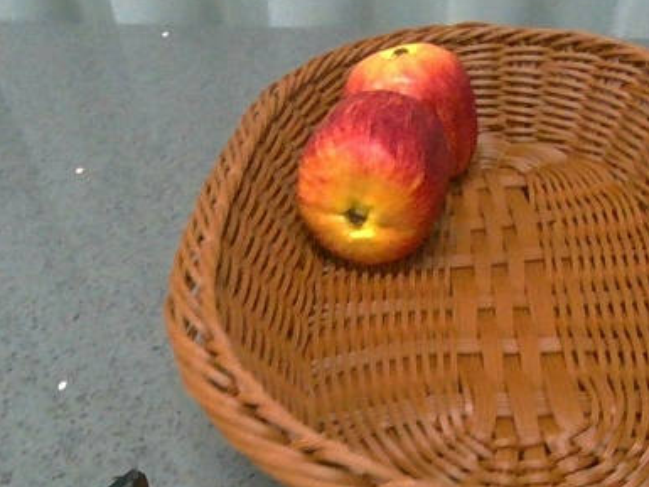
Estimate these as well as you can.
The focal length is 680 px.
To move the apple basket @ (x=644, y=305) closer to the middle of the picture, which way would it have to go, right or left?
left
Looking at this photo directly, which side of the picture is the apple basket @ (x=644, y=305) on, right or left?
right
